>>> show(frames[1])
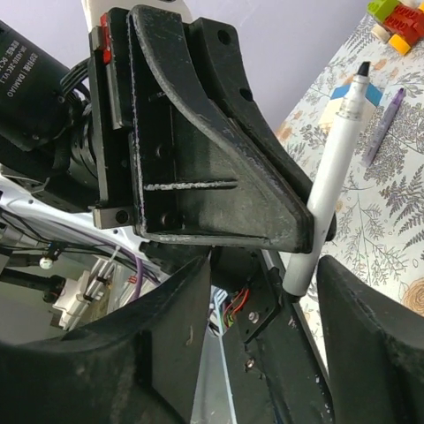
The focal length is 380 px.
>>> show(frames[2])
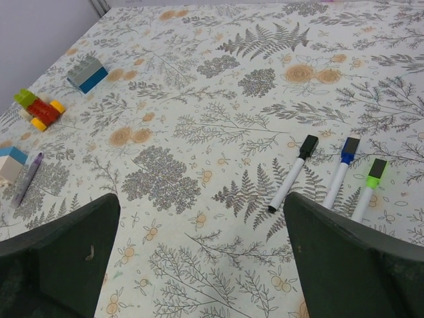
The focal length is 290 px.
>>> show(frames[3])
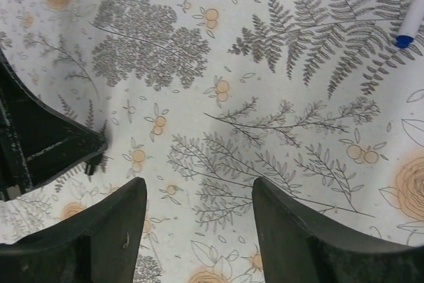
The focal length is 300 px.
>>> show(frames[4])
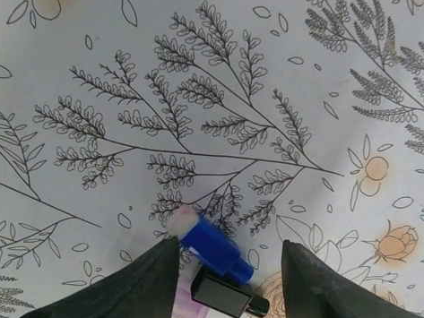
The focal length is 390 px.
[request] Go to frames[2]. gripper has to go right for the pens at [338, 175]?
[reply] Yep.
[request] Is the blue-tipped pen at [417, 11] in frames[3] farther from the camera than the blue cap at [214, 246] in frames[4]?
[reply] Yep.
